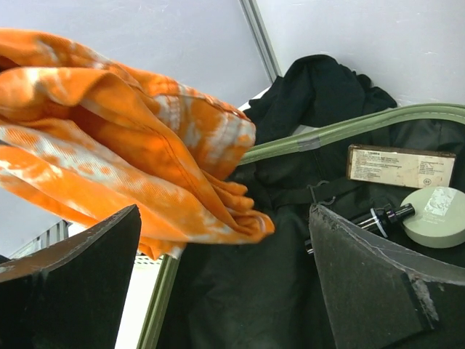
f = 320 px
How wide should I open the fingers to get around the tag at (394, 166)? Use a full sentence. -> The span of the tag at (394, 166) from edge to edge is 5.0 cm.
How far back from the lens is the orange-and-white cloth at (120, 139)? Use a full sentence. -> From the lens, the orange-and-white cloth at (120, 139) is about 20.4 cm away.
